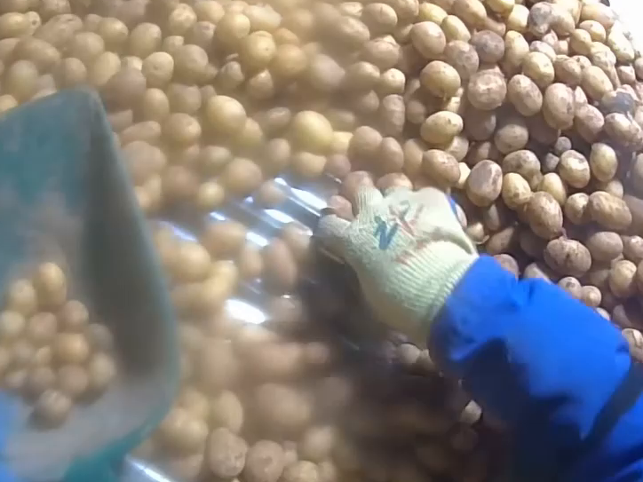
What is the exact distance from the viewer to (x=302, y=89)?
1.588ft

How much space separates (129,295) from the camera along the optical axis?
0.347 metres

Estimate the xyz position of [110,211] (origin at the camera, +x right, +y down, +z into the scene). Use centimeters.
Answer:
(-13.8, -2.2, 34.5)

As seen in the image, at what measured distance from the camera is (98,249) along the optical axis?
1.152ft

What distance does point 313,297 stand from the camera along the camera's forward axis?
18.25 inches

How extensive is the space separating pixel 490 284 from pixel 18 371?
32.7 centimetres

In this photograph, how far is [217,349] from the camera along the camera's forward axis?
0.420m

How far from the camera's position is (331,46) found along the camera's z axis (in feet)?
1.544

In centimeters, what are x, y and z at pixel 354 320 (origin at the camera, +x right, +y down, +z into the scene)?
(2.9, 6.7, 46.9)

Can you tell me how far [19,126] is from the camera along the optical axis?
0.318 m

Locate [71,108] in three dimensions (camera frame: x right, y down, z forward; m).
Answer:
(-0.158, -0.094, 0.329)

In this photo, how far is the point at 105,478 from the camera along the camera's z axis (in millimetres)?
301

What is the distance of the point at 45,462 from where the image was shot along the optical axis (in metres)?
0.306
